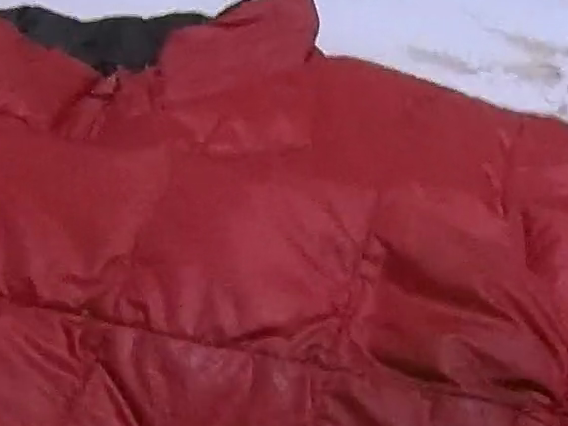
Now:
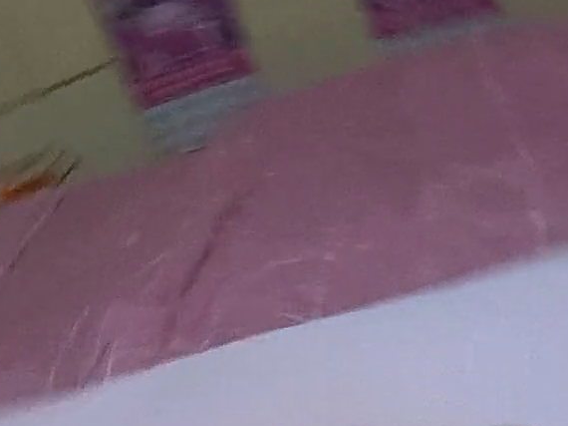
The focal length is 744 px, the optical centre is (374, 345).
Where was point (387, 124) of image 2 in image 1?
out of view
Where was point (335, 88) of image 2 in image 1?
out of view
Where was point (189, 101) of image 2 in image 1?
out of view
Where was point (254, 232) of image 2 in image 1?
out of view
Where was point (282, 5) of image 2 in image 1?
out of view
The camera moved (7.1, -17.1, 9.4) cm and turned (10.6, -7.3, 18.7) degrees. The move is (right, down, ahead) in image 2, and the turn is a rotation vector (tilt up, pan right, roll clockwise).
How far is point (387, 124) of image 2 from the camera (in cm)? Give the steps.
Match in image 1: out of view, so can't triangulate
Estimated depth ≈ 132.6 cm
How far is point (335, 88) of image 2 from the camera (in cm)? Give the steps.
Match in image 1: out of view, so can't triangulate
Estimated depth ≈ 160.9 cm
